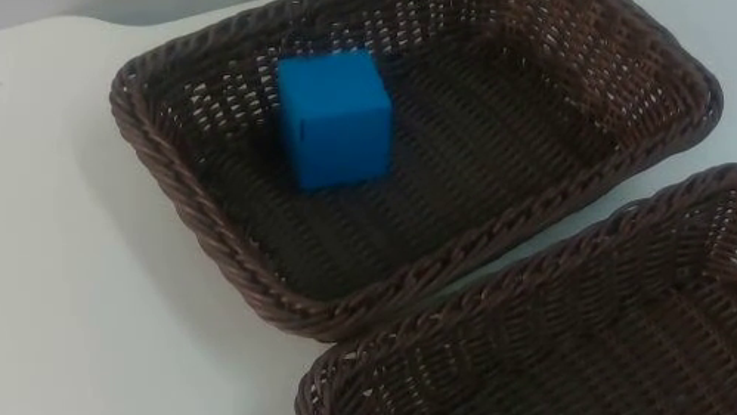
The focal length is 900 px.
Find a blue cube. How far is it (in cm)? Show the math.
Pixel: (336, 111)
Opposite edges: (330, 55), (344, 183)
Size in pixels = √((344 − 330)² + (183 − 55)²) = 129 px
True size ≈ 6.7 cm
Distance = focal length × true size / size in pixels = 900 × 6.7 / 129 = 46.7 cm
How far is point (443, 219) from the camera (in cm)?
49.9
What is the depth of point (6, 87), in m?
0.543
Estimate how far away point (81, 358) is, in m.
0.456
